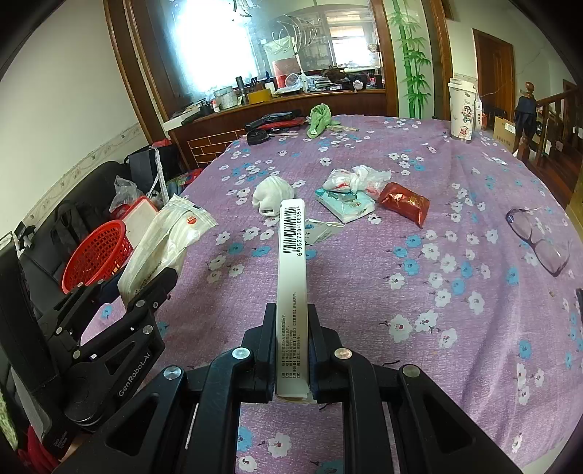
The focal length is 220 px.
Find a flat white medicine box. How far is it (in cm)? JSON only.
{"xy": [290, 263], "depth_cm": 11.3}
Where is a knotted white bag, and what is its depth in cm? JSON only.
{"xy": [355, 179], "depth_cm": 28.1}
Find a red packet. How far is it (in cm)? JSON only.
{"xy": [403, 202], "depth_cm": 25.7}
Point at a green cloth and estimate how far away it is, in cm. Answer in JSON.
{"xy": [319, 119], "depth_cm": 55.6}
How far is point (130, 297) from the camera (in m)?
0.146
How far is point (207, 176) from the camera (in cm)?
50.0
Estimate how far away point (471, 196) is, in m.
0.268
